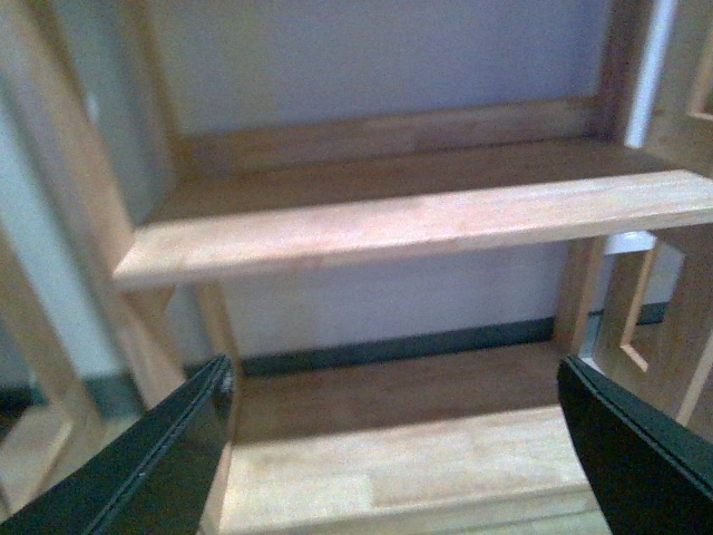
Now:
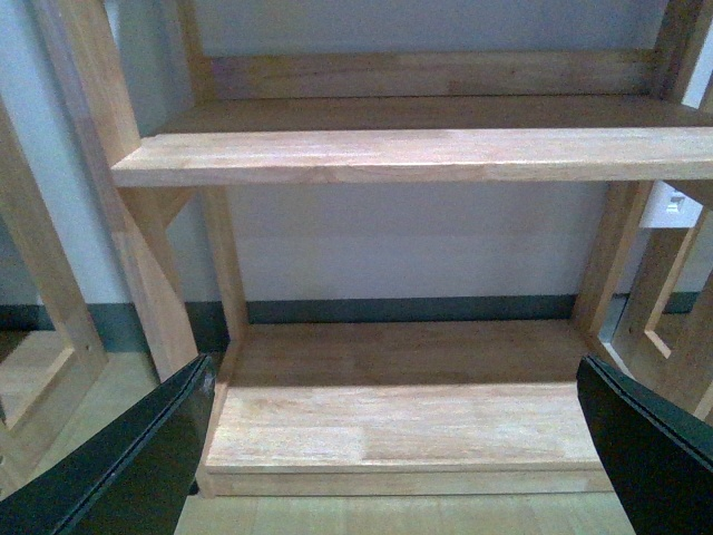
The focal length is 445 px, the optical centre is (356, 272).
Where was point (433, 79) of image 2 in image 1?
[401, 139]
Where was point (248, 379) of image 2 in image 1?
[252, 436]
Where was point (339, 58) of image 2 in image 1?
[311, 129]
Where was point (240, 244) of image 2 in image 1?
[230, 304]
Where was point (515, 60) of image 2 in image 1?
[474, 116]
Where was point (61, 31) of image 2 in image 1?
[63, 162]
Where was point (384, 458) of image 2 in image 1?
[393, 502]
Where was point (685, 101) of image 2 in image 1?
[627, 143]
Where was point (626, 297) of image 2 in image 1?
[600, 314]
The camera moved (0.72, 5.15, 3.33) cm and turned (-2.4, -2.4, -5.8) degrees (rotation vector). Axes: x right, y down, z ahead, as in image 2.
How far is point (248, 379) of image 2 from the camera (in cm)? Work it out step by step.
Match in image 1: (252, 436)
Lens distortion: small
Without the rotation = (252, 436) rotated by (2.4, 2.4, 5.8) degrees = (258, 404)
Disparity in y = 404 - 379 = 25 px
Pixels from centre = 404 - 272 = 132 px
Depth = (focal length × move down - pixels from centre × move ahead) / disparity = (445 × 5.15 - 132 × 3.33) / 25 = (2291.75 - 439.56) / 25 = 1852.19 / 25 = 74.1 cm
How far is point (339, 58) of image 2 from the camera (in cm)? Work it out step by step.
Match in image 1: (311, 129)
Lens distortion: small
Without the rotation = (311, 129) rotated by (2.4, 2.4, 5.8) degrees = (345, 106)
Disparity in y = 106 - 58 = 48 px
Pixels from centre = 106 - 272 = -166 px
Depth = (focal length × move down - pixels from centre × move ahead) / disparity = (445 × 5.15 - (-166) × 3.33) / 48 = (2291.75 - (-552.78)) / 48 = 2844.53 / 48 = 59.3 cm
